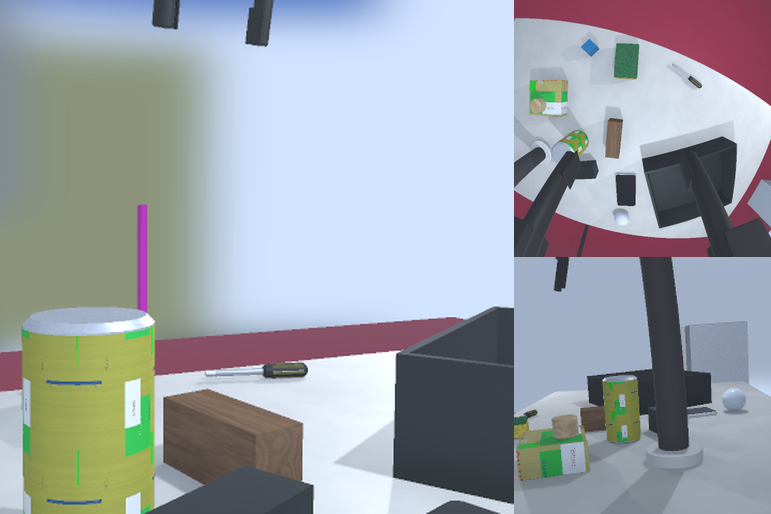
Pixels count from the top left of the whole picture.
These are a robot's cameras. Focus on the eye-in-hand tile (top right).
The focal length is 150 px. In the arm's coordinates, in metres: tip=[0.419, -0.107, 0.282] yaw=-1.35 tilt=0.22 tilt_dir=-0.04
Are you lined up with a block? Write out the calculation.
Block: pixel (614, 138)
Where the gripper would land: (630, 112)
Offset right in the picture ≈ -0.046 m
Offset up in the picture ≈ -0.063 m
Picture right, in the arm's axes = (cos(yaw), sin(yaw)) = (cos(-1.35), sin(-1.35)) = (0.219, -0.976)
Picture up, in the arm's axes = (-sin(yaw), cos(yaw)) = (0.976, 0.219)
Move = offset right · picture right + offset up · picture up = -0.046 · (0.219, -0.976) + (-0.063) · (0.976, 0.219) = (-0.072, 0.031) m
Goal = tip + move = (0.419, -0.107) + (-0.072, 0.031) = (0.347, -0.076) m
Length of the move = √((-0.072)² + 0.031²) = 0.078 m
Lined up (within 0.02 m)? 0.078 ≥ 0.02, so no
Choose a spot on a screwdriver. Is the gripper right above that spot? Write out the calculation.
Screwdriver: pixel (689, 77)
Where the gripper would land: (630, 112)
Offset right in the picture ≈ 0.169 m
Offset up in the picture ≈ 0.100 m
Picture right, in the arm's axes = (cos(yaw), sin(yaw)) = (cos(-1.35), sin(-1.35)) = (0.219, -0.976)
Picture up, in the arm's axes = (-sin(yaw), cos(yaw)) = (0.976, 0.219)
Move = offset right · picture right + offset up · picture up = 0.169 · (0.219, -0.976) + 0.100 · (0.976, 0.219) = (0.135, -0.143) m
Goal = tip + move = (0.419, -0.107) + (0.135, -0.143) = (0.554, -0.250) m
Length of the move = √(0.135² + (-0.143)²) = 0.197 m
Lined up (within 0.02 m)? 0.197 ≥ 0.02, so no
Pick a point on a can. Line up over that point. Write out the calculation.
Can: pixel (570, 144)
Where the gripper would land: (630, 112)
Offset right in the picture ≈ -0.142 m
Offset up in the picture ≈ -0.058 m
Picture right, in the arm's axes = (cos(yaw), sin(yaw)) = (cos(-1.35), sin(-1.35)) = (0.219, -0.976)
Picture up, in the arm's axes = (-sin(yaw), cos(yaw)) = (0.976, 0.219)
Move = offset right · picture right + offset up · picture up = -0.142 · (0.219, -0.976) + (-0.058) · (0.976, 0.219) = (-0.088, 0.126) m
Goal = tip + move = (0.419, -0.107) + (-0.088, 0.126) = (0.331, 0.019) m
Length of the move = √((-0.088)² + 0.126²) = 0.154 m
Already lined up (within 0.02 m)? 0.154 ≥ 0.02, so no
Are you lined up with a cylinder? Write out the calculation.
Cylinder: pixel (538, 106)
Where the gripper would land: (630, 112)
Offset right in the picture ≈ -0.248 m
Offset up in the picture ≈ 0.031 m
Picture right, in the arm's axes = (cos(yaw), sin(yaw)) = (cos(-1.35), sin(-1.35)) = (0.219, -0.976)
Picture up, in the arm's axes = (-sin(yaw), cos(yaw)) = (0.976, 0.219)
Move = offset right · picture right + offset up · picture up = -0.248 · (0.219, -0.976) + 0.031 · (0.976, 0.219) = (-0.024, 0.249) m
Goal = tip + move = (0.419, -0.107) + (-0.024, 0.249) = (0.395, 0.142) m
Length of the move = √((-0.024)² + 0.249²) = 0.250 m
Lined up (within 0.02 m)? 0.250 ≥ 0.02, so no
